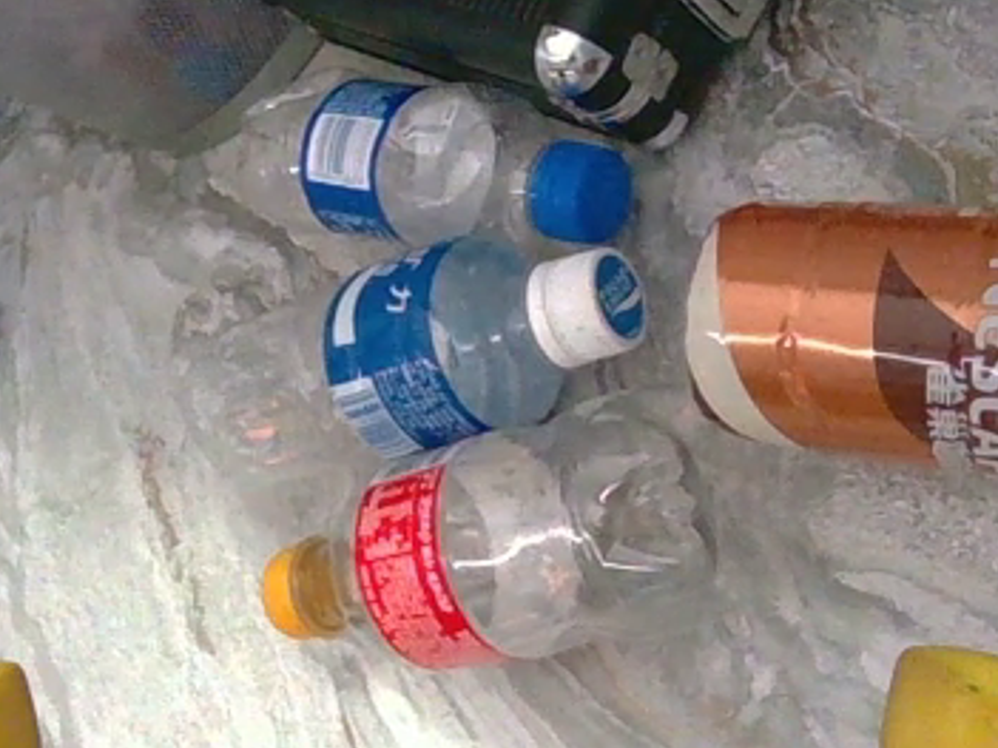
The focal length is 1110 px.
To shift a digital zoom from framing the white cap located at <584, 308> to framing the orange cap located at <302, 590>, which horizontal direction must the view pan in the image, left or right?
Left.

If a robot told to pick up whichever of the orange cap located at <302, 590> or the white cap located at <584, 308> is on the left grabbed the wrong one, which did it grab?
The white cap.

